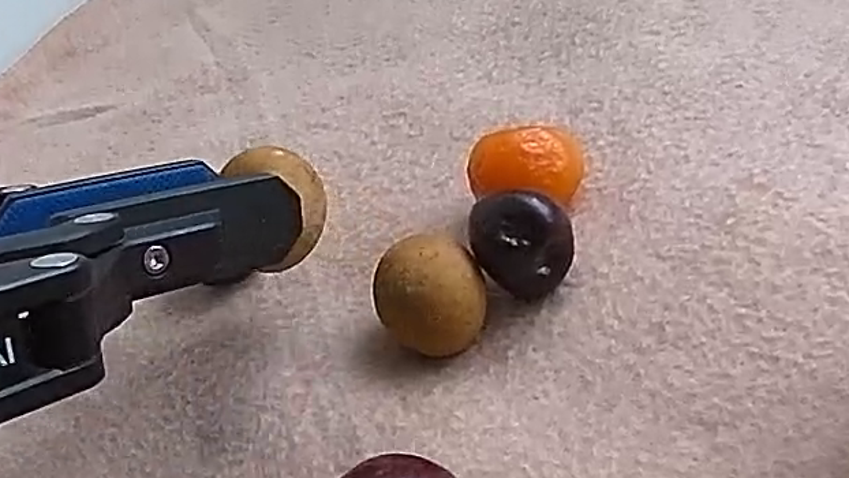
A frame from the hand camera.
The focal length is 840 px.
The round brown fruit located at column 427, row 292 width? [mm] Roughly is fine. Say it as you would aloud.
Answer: twenty-three millimetres
